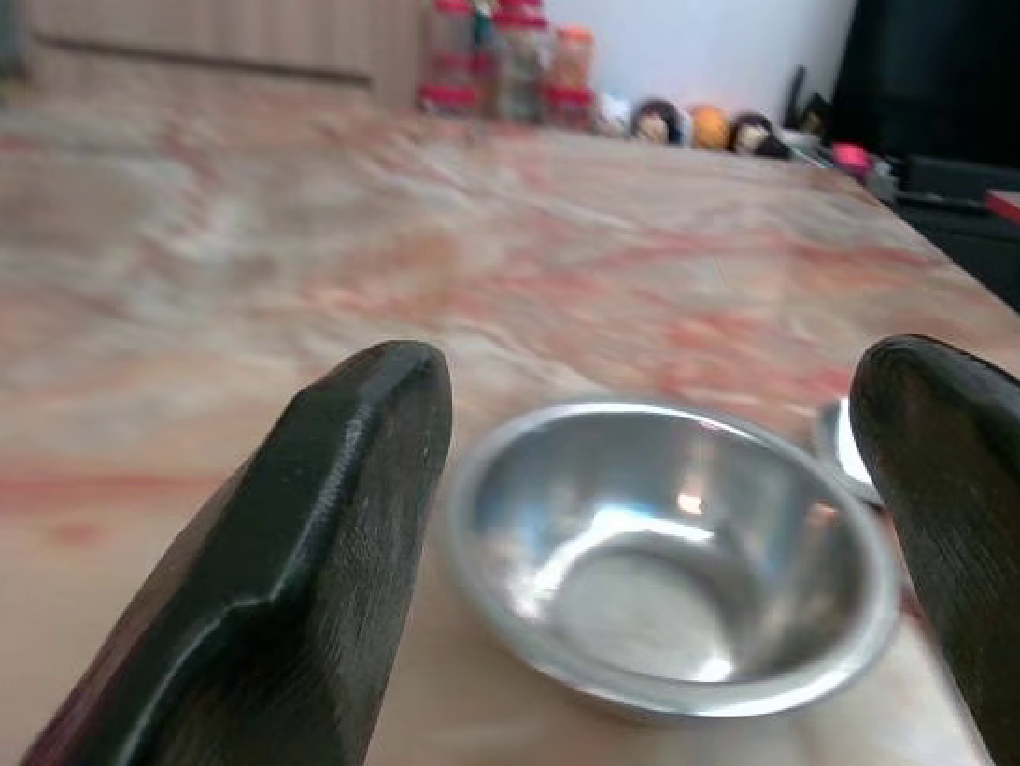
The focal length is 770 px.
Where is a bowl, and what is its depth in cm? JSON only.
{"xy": [677, 552], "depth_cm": 25.0}
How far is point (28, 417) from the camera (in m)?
0.275
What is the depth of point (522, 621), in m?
0.174
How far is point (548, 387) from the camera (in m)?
0.345
